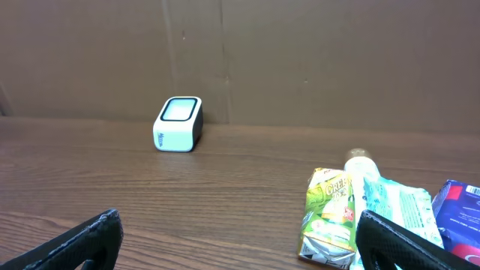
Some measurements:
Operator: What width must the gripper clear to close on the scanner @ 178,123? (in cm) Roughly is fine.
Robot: It's about 11 centimetres across.
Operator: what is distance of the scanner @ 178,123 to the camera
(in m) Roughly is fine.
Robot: Somewhere near 0.51 metres.
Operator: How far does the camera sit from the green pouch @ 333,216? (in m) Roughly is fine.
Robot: Its depth is about 0.27 metres.
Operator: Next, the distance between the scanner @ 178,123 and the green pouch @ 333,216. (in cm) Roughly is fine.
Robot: ~35 centimetres
